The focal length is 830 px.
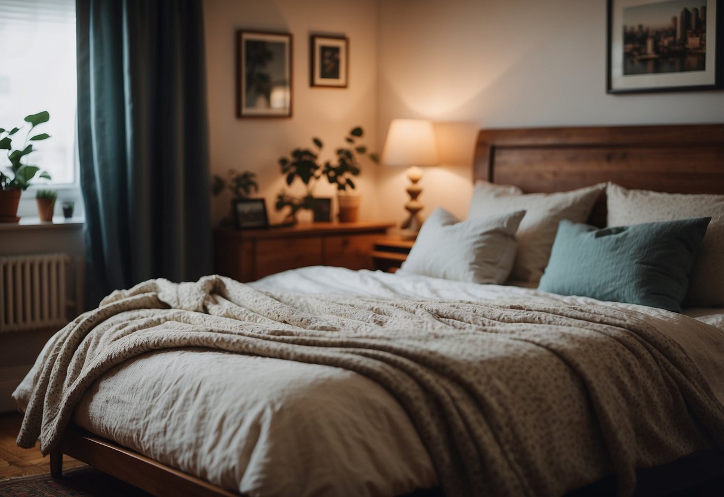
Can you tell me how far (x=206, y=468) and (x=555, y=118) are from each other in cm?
283

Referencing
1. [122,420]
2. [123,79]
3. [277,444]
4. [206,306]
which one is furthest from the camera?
[123,79]

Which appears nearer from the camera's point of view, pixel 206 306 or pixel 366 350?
pixel 366 350

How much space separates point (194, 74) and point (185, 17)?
0.29 m

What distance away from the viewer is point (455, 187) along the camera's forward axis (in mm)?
4750

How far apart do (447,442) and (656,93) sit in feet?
7.98

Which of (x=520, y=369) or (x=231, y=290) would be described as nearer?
(x=520, y=369)

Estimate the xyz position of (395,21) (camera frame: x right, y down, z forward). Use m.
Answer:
(0.20, -1.37, 5.04)

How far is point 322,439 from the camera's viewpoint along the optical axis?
1.84 meters

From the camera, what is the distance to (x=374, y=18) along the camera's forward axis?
202 inches

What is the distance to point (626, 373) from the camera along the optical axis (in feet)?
7.61

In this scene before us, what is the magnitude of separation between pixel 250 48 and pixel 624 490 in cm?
328

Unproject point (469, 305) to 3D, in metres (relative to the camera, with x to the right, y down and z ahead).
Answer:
(0.35, 0.18, 2.70)

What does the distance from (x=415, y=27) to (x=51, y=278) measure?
8.19 ft

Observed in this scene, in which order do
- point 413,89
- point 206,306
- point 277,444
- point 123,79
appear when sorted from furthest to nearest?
1. point 413,89
2. point 123,79
3. point 206,306
4. point 277,444

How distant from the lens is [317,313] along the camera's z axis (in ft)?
8.95

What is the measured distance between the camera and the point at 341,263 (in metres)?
4.66

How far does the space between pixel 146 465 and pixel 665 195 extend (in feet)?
7.63

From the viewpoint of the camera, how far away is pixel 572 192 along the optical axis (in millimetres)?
3785

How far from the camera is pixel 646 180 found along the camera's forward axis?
12.1 feet

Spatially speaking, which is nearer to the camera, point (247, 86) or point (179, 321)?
point (179, 321)

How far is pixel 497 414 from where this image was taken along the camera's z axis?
1.99m

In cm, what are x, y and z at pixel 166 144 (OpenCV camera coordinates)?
(-97, -52, 416)
